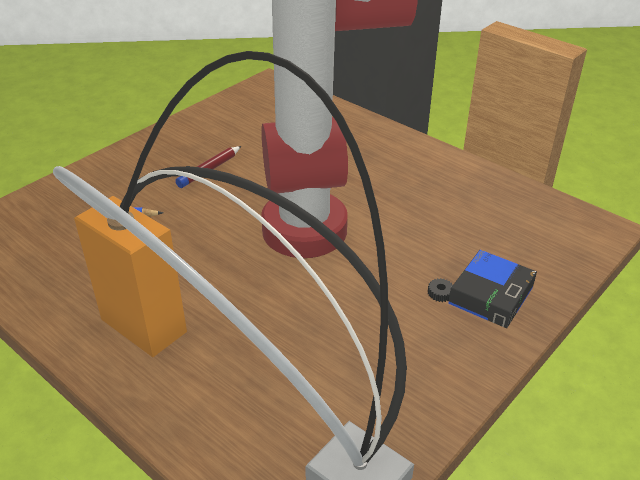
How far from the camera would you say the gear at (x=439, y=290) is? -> 87.4 cm.
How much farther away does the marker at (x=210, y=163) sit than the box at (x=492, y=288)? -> 22.6 cm.
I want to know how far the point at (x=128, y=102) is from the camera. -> 317.3 cm.
